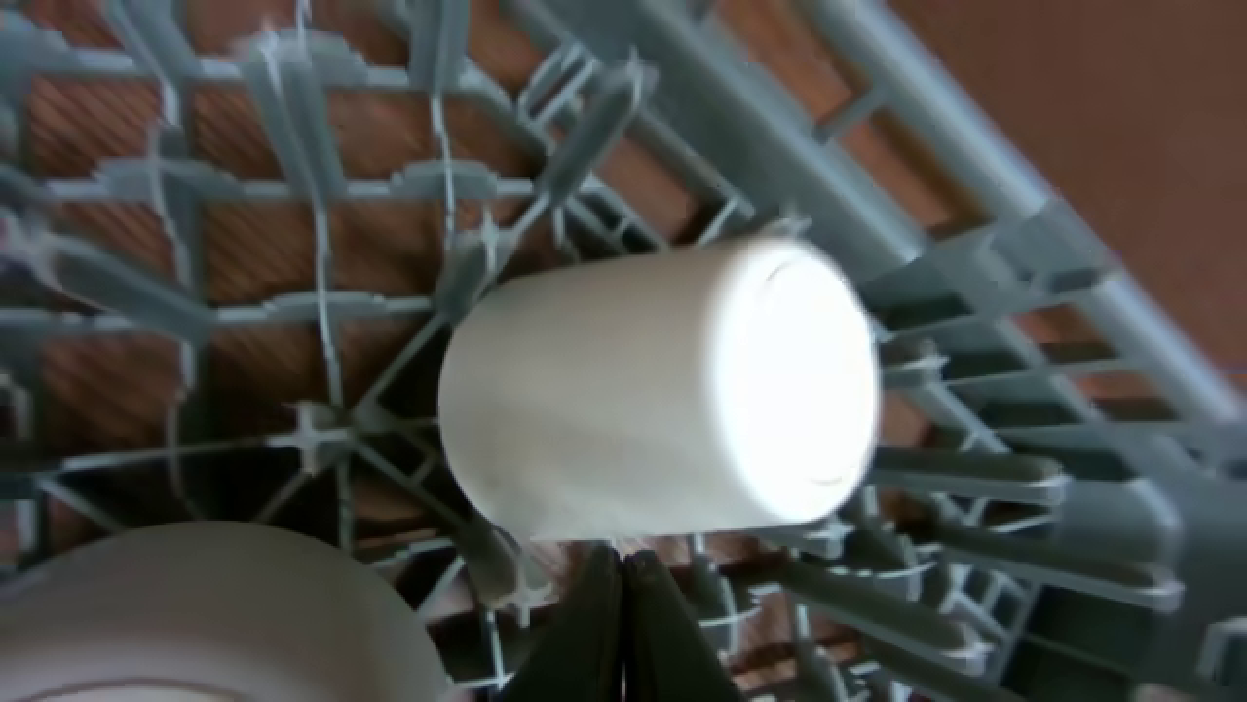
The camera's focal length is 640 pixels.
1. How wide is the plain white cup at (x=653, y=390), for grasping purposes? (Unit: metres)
0.061
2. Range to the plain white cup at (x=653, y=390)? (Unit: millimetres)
122
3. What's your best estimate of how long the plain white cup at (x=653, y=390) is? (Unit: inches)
4.1
